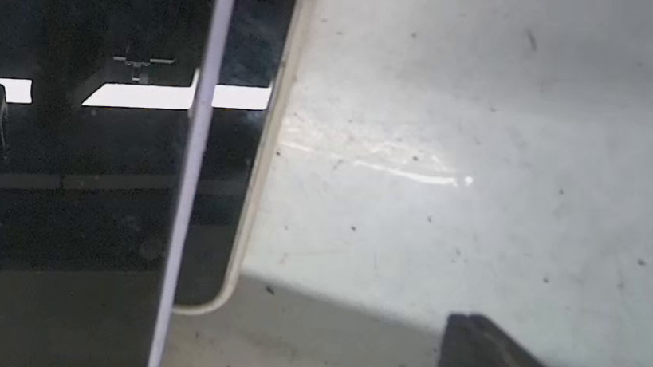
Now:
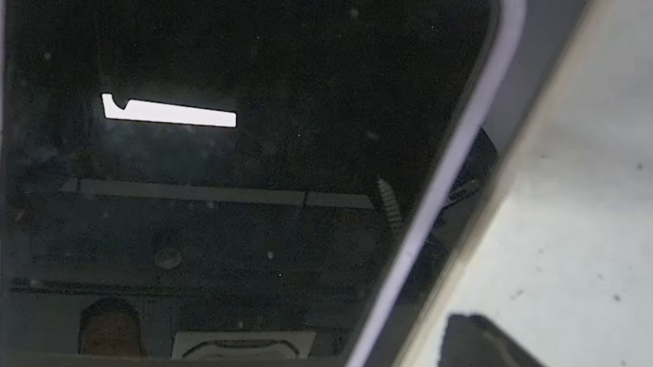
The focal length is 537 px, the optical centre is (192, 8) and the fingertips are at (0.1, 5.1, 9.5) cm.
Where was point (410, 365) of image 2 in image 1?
[249, 233]
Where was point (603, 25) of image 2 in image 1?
out of view
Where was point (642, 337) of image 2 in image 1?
[440, 192]
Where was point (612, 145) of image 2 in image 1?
[390, 18]
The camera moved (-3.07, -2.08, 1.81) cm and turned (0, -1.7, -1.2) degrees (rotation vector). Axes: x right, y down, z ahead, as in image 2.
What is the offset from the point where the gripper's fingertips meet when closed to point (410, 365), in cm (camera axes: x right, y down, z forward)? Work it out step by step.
In image 1: (249, 233)
Lens distortion: small
Without the rotation = (249, 233) rotated by (0, 1.7, 1.2) degrees = (260, 235)
Parallax in x = 260 - 410 = -150 px
Pixels from centre = 260 - 192 = 68 px
Depth = (focal length * move right - pixels from centre * move ahead) / parallax = (537 * (-3.07) - 68 * 1.81) / (-150) = (-1648.59 - 123.08) / (-150) = -1771.67 / (-150) = 11.8 cm
Right of the camera ~ 4.8 cm
Down from the camera ~ 7.3 cm
From the fingertips = (right, down, depth) - fingertips = (4.8, 7.3, 11.8) - (0.1, 5.1, 9.5) = (4.7, 2.2, 2.3) cm
Would the fingertips close on that exact spot? no
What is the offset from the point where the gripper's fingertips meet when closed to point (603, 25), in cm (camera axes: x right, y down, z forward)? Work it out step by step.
In image 1: out of view, so can't triangulate
Depth by eye ~ 9.3 cm
Right of the camera = (x - centre x) * depth / focal length = (603 - 192) * 9.3 / 537 = 7.1 cm
Down from the camera = (y - centre y) * depth / focal length = (25 - 8) * 9.3 / 537 = 0.3 cm
From the fingertips = (right, down, depth) - fingertips = (7.1, 0.3, 9.3) - (0.1, 5.1, 9.5) = (7.0, -4.8, -0.2) cm
Would the fingertips close on that exact spot? no
